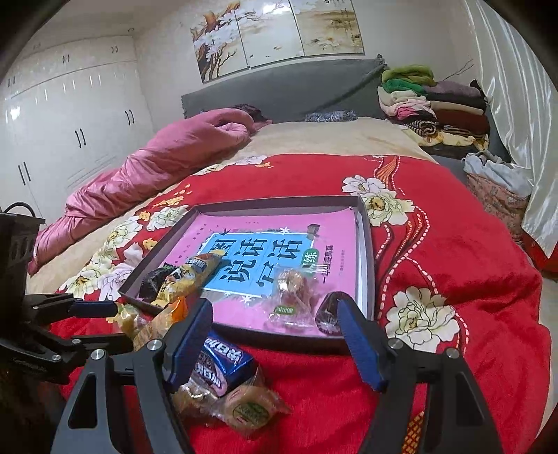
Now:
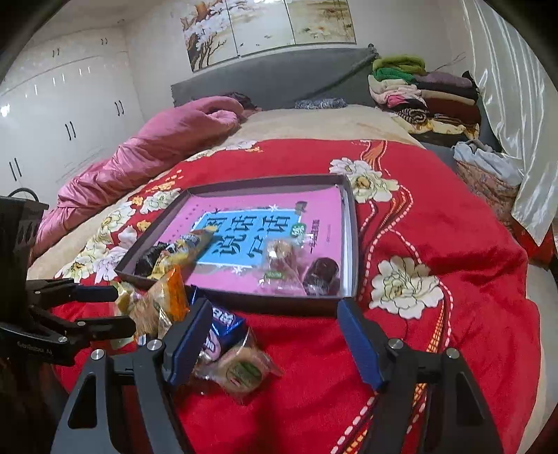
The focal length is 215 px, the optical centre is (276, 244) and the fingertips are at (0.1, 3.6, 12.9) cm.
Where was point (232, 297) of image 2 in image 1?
[240, 332]
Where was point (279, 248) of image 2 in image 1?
[290, 280]
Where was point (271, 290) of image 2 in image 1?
[281, 325]
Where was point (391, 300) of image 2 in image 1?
[406, 334]
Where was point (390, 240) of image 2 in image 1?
[406, 269]
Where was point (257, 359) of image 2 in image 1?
[265, 399]
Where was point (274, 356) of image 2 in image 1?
[283, 394]
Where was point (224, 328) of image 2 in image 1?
[231, 366]
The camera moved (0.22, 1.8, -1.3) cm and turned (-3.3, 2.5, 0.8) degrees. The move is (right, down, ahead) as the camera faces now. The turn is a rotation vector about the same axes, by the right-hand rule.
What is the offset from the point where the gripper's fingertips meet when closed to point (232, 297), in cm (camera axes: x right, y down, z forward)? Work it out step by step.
In image 1: (240, 332)
Lens distortion: too large to triangulate
Depth ≈ 18.2 cm
Right of the camera ≈ -3.9 cm
Down from the camera ≈ 4.6 cm
Offset = (right, down, depth) - fingertips = (-3.9, 4.6, 18.2) - (0.1, 3.6, 12.9) = (-4.0, 1.0, 5.3) cm
Between the fingers? no
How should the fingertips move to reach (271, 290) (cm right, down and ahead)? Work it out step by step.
In image 1: (281, 325)
Lens distortion: too large to triangulate
Depth ≈ 19.7 cm
Right of the camera = (x - centre x) · depth / focal length = (271 - 276) · 19.7 / 215 = -0.5 cm
Down from the camera = (y - centre y) · depth / focal length = (290 - 244) · 19.7 / 215 = 4.2 cm
Offset = (right, down, depth) - fingertips = (-0.5, 4.2, 19.7) - (0.1, 3.6, 12.9) = (-0.6, 0.6, 6.8) cm
Between the fingers? no
